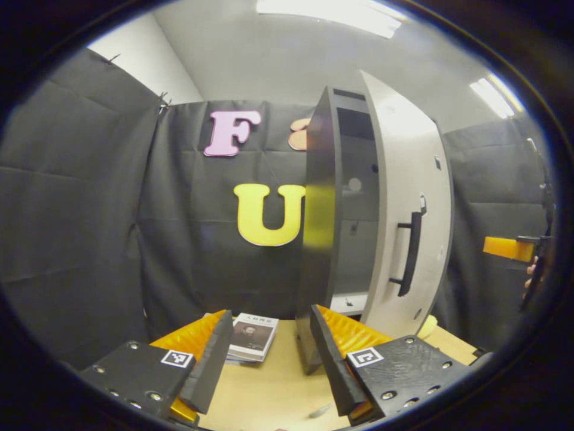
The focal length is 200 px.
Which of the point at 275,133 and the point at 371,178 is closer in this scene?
the point at 371,178

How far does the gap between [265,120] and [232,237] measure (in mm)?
681

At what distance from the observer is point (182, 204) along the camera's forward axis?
0.747m

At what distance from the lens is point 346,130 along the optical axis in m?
0.577

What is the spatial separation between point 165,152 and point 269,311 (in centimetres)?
100.0

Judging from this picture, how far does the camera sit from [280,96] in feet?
6.180

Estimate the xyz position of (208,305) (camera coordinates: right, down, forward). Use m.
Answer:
(-0.360, 0.482, 0.751)

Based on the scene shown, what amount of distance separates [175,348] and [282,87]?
7.897 ft

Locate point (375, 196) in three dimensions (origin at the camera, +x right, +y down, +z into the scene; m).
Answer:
(0.335, -0.083, 0.666)

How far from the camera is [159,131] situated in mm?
738

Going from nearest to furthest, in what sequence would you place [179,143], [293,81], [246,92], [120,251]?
1. [120,251]
2. [179,143]
3. [293,81]
4. [246,92]

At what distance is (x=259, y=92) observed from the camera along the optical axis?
1.824 meters

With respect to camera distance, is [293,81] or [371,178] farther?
[293,81]

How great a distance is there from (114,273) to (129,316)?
232mm

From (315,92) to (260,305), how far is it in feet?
7.656

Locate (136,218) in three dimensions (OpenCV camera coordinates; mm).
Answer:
(-686, 11, 680)

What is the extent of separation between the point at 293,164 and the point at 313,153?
0.311 meters

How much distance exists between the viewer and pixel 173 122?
30.26 inches

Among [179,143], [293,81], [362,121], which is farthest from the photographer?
[293,81]

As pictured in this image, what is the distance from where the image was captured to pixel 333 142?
0.363 meters

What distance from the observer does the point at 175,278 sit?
0.712m

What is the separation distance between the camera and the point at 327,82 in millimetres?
1562
